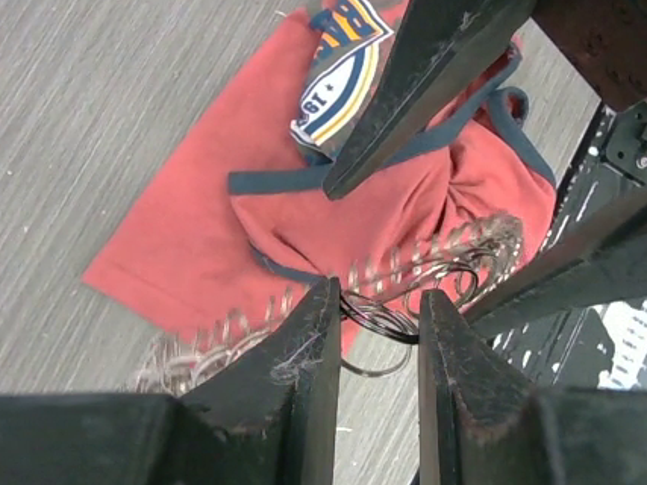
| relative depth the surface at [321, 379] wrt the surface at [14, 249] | -14.1 in |
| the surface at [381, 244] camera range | 15.7 in |
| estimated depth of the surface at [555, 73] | 19.3 in |
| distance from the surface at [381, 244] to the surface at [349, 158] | 9.7 in |
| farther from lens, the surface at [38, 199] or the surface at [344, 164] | the surface at [38, 199] |
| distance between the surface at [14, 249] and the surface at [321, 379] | 16.6 in |
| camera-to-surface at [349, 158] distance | 6.1 in |
